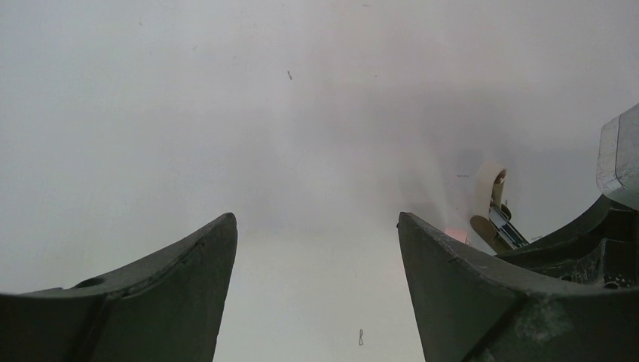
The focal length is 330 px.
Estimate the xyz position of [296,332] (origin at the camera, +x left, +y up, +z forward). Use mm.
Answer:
(21, -122, 266)

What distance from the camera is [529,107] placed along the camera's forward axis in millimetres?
381

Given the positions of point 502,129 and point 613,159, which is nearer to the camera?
point 613,159

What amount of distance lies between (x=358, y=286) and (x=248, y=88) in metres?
0.23

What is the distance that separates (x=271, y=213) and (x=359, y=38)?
0.24 metres

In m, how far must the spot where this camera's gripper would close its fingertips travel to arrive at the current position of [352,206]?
0.17

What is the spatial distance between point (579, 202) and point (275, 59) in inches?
14.31

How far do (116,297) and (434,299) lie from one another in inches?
3.43

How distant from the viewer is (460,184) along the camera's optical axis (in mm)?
333

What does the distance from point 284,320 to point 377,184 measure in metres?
0.15

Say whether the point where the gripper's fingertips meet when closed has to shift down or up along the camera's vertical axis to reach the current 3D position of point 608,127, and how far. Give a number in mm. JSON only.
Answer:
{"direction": "up", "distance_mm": 42}

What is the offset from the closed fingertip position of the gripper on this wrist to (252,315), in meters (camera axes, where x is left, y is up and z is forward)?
(0.055, -0.091, 0.118)

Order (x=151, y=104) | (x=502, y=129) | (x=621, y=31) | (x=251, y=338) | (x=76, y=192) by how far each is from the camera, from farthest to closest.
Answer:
(x=621, y=31) → (x=502, y=129) → (x=151, y=104) → (x=76, y=192) → (x=251, y=338)

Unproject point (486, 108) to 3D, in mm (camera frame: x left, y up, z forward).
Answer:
(-190, 87, 374)

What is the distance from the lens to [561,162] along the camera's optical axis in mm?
356

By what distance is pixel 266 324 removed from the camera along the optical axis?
26.6 cm

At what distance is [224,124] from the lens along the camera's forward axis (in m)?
0.33

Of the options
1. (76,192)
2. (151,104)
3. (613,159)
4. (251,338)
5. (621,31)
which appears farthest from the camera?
(621,31)

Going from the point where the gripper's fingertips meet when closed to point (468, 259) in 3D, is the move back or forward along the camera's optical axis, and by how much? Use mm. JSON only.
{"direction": "back", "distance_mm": 59}

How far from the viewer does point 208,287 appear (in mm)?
111

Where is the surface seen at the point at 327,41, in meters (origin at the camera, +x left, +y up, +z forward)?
(-0.006, 0.171, 0.389)

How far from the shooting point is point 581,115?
0.39m

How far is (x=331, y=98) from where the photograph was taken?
358mm

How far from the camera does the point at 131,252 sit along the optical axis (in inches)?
10.86

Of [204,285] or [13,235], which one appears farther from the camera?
[13,235]

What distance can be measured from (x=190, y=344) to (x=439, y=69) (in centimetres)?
39.1

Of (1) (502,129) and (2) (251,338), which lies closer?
(2) (251,338)
